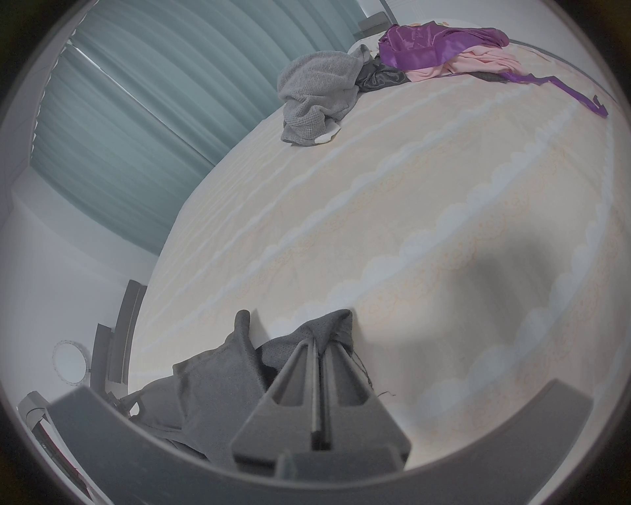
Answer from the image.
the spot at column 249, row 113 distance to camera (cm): 101.8
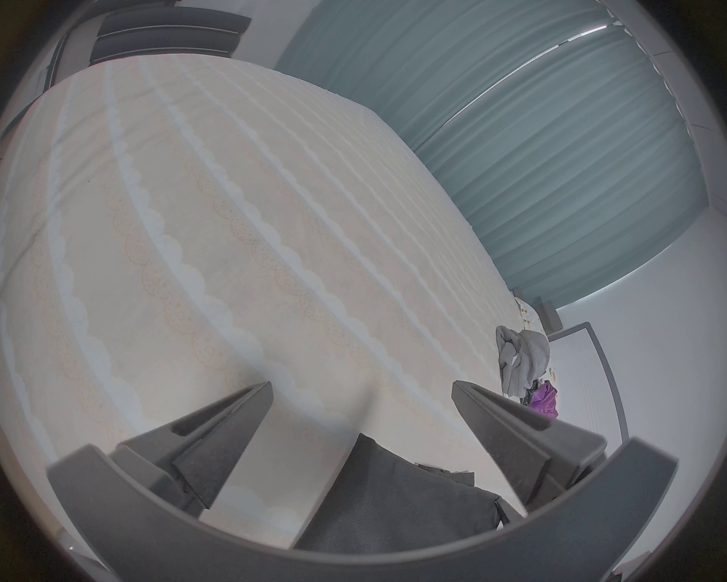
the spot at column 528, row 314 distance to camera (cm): 100.6
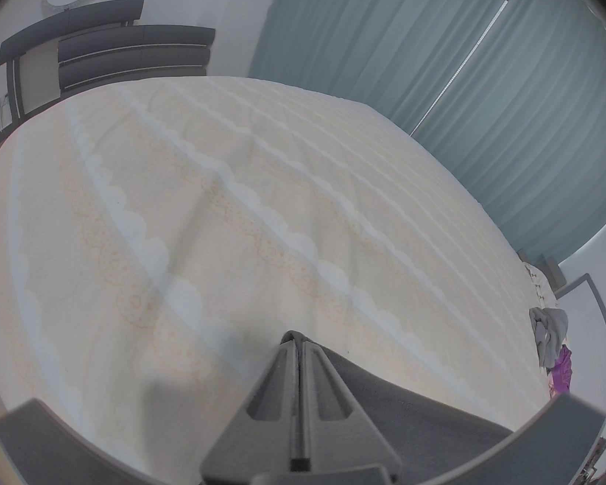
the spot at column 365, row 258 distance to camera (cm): 15.3
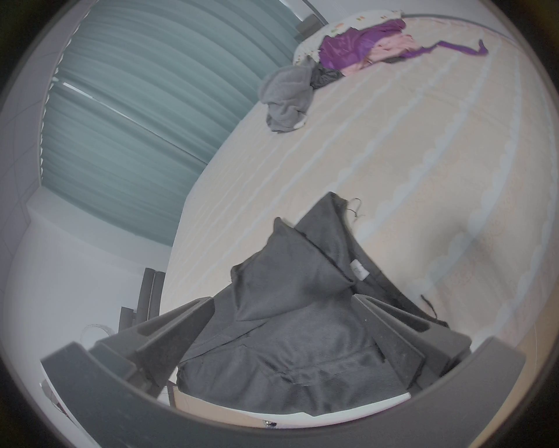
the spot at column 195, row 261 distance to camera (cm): 46.6
